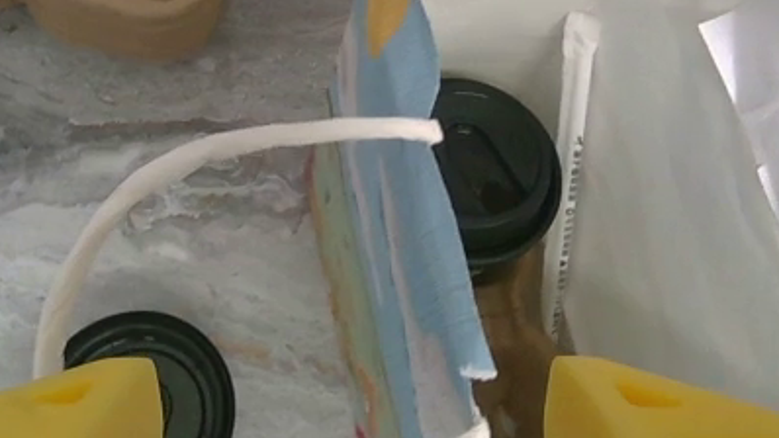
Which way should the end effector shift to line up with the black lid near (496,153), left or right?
right
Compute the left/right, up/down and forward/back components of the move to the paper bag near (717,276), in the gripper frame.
12.9 cm to the right, 9.8 cm down, 15.1 cm forward
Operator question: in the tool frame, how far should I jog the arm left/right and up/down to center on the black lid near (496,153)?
6.3 cm to the right, 8.9 cm down
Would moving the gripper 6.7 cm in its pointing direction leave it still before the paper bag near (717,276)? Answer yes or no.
yes
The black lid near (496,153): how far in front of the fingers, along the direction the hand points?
22.5 cm
